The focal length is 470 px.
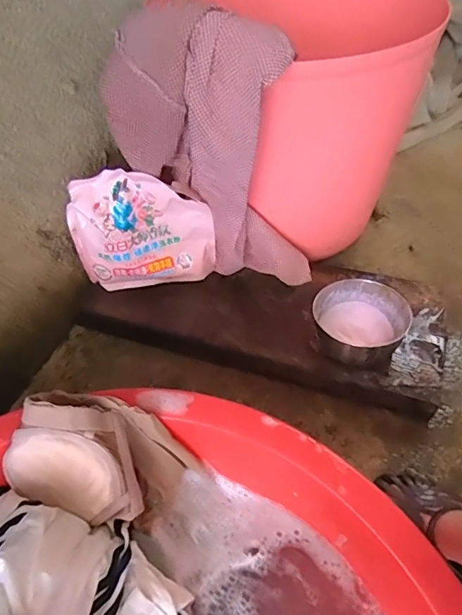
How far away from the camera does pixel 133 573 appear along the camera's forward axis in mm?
465

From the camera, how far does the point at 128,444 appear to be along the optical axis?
531 mm

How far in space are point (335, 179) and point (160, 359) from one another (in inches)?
16.68

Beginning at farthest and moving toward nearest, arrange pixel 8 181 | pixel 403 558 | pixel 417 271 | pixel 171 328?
pixel 417 271 → pixel 171 328 → pixel 8 181 → pixel 403 558

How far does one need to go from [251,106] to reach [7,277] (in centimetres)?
39.9

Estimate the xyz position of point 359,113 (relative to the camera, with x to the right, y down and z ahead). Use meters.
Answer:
(0.190, -0.286, 0.699)

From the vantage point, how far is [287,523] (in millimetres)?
537

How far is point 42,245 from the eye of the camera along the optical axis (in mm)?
709

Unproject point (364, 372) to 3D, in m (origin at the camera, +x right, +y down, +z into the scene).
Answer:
(0.194, 0.095, 0.690)

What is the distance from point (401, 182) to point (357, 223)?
271 mm

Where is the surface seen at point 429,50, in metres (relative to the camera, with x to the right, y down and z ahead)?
(0.267, -0.346, 0.637)

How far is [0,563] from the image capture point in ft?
1.318

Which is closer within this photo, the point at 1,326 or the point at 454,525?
the point at 454,525

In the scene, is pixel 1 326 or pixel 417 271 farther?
pixel 417 271

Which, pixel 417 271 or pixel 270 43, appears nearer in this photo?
pixel 270 43

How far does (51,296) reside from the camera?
2.489 ft

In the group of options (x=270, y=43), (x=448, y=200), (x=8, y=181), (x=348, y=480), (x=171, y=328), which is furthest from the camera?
(x=448, y=200)

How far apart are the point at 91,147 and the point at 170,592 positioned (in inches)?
25.02

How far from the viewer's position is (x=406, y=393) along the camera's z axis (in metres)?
0.671

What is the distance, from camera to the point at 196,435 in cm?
53.6

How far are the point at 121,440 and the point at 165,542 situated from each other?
12.7 cm

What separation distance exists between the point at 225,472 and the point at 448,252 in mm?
671

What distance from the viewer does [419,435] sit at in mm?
676
